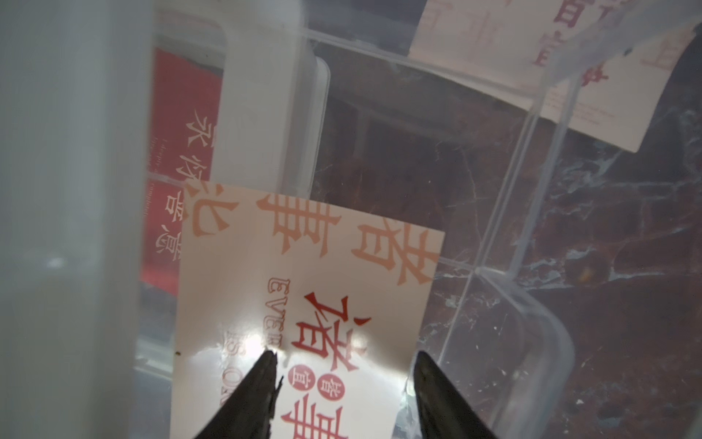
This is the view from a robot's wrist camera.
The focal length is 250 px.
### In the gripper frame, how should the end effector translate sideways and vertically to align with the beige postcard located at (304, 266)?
It's 0.016 meters left and 0.030 meters up.

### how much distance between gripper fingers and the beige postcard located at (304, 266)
The gap is 0.038 meters.

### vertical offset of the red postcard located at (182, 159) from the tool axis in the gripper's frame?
Shift 0.047 meters up.

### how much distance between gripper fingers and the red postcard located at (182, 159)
The gap is 0.162 meters.

